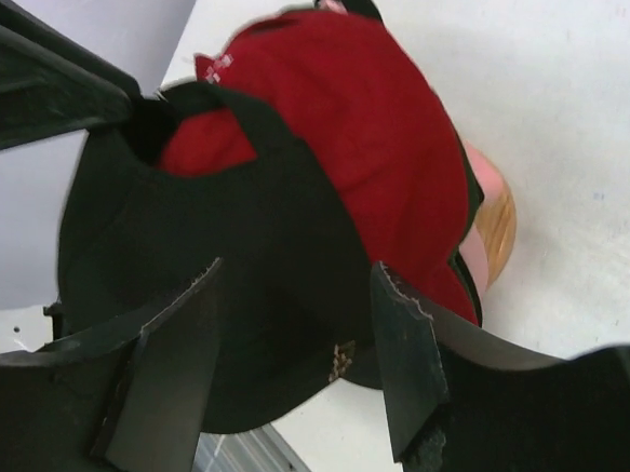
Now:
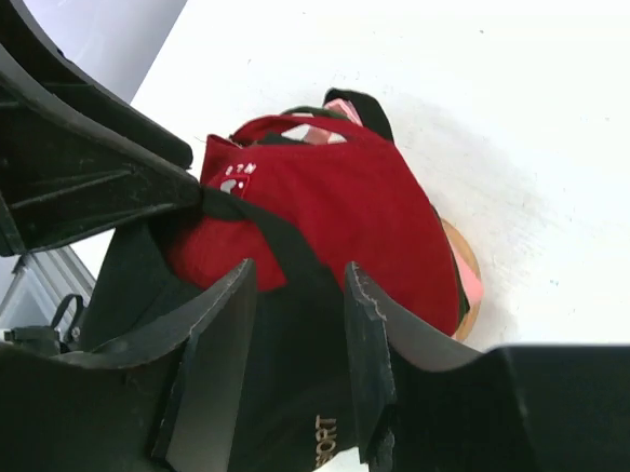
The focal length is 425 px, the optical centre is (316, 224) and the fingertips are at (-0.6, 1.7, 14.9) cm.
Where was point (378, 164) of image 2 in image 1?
[361, 36]
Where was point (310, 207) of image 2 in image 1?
[287, 83]
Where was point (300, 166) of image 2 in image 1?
[277, 48]
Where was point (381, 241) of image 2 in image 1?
[367, 111]
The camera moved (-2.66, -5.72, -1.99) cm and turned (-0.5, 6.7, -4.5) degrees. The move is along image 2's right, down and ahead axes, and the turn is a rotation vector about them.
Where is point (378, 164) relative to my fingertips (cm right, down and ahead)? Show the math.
Match in image 1: (361, 36)
Lens distortion: small
Corrected for the turn = (361, 36) rotated by (0.5, -6.7, 4.5) degrees = (326, 35)
Disparity in y = 35 − 164 = -129 px
Pixels from centre = 35 − 224 = -189 px
Depth = (focal length × move down − pixels from centre × move ahead) / disparity = (425 × (-5.72) − (-189) × (-1.99)) / (-129) = (-2431 − 376.11) / (-129) = -2807.11 / (-129) = 21.8 cm
Right of the camera = (x − centre x) × depth / focal length = (378 − 316) × 21.8 / 425 = 3.2 cm
Down from the camera = (y − centre y) × depth / focal length = (164 − 224) × 21.8 / 425 = -3.1 cm
From the fingertips = (right, down, depth) − fingertips = (3.2, -3.1, 21.8) − (-0.6, 1.7, 14.9) = (3.8, -4.8, 6.9) cm
Between the fingers? no
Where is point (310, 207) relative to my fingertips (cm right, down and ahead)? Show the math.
Match in image 1: (287, 83)
Lens distortion: small
Corrected for the turn = (287, 83) rotated by (0.5, -6.7, 4.5) degrees = (248, 73)
Disparity in y = 73 − 207 = -134 px
Pixels from centre = 73 − 224 = -151 px
Depth = (focal length × move down − pixels from centre × move ahead) / disparity = (425 × (-5.72) − (-151) × (-1.99)) / (-134) = (-2431 − 300.49) / (-134) = -2731.49 / (-134) = 20.4 cm
Right of the camera = (x − centre x) × depth / focal length = (310 − 316) × 20.4 / 425 = -0.3 cm
Down from the camera = (y − centre y) × depth / focal length = (207 − 224) × 20.4 / 425 = -0.8 cm
From the fingertips = (right, down, depth) − fingertips = (-0.3, -0.8, 20.4) − (-0.6, 1.7, 14.9) = (0.3, -2.5, 5.5) cm
Between the fingers? no
